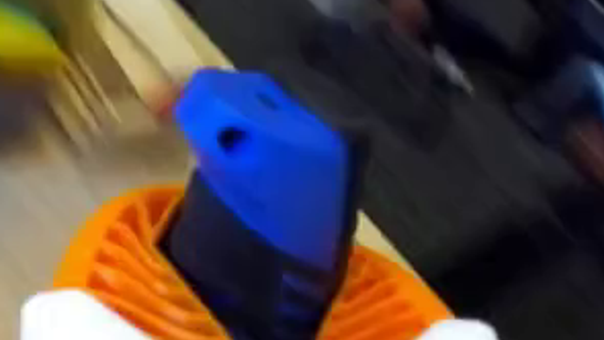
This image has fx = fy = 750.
Next: the point at <508, 101> or the point at <461, 21>, which is closer to the camera?
[A] the point at <508, 101>
[B] the point at <461, 21>
B
Is the point at <596, 117> nearer than 60 cm to the camera or not?
[A] No
[B] Yes
A
Need to know if the point at <7, 152> is further from the camera than the point at <385, 76>.
[A] No
[B] Yes
A
Estimate how far from the lens the point at <11, 15> is.
[A] 23 cm
[B] 43 cm
B
